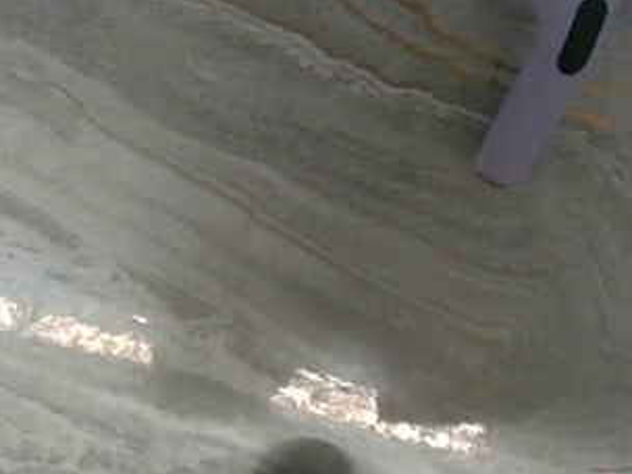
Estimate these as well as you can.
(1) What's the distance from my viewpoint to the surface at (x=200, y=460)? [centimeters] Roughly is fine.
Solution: about 12 centimeters
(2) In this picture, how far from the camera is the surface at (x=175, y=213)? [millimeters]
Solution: about 105 millimeters
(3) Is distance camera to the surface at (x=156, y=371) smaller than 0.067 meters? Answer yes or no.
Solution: no
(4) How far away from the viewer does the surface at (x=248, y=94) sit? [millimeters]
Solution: about 100 millimeters
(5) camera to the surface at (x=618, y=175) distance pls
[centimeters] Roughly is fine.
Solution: about 10 centimeters
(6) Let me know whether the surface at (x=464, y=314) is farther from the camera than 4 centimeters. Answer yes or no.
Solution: yes
